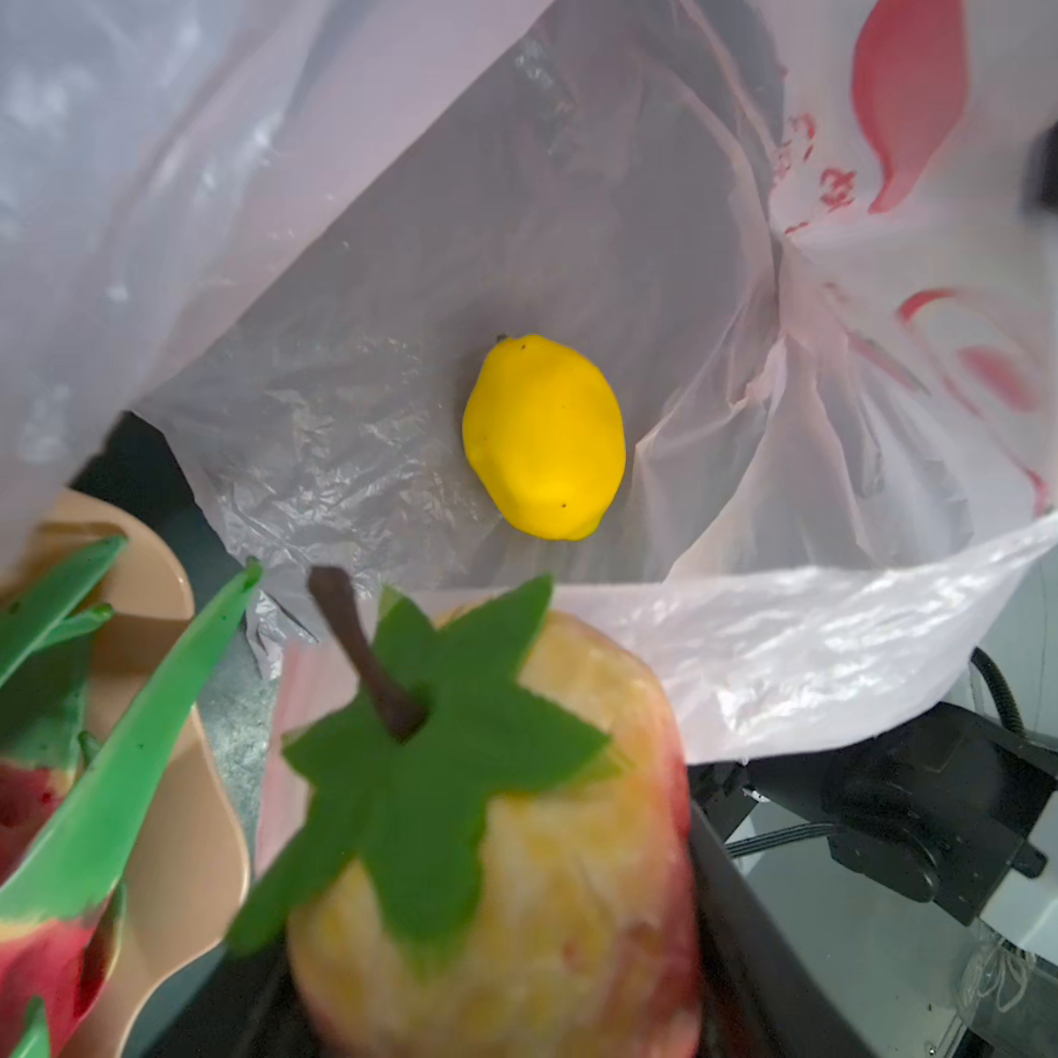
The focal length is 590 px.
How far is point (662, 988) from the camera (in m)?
0.07
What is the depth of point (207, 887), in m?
0.17
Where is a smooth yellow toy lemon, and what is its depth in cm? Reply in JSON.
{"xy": [543, 416], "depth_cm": 24.1}
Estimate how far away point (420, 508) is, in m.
0.26
